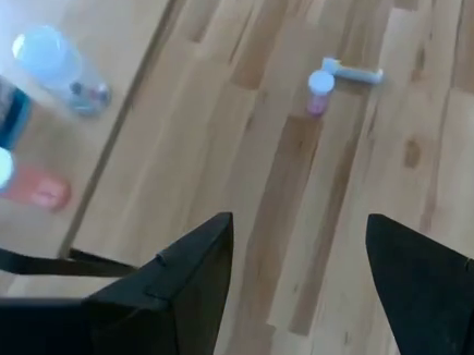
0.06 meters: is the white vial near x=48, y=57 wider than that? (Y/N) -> N.
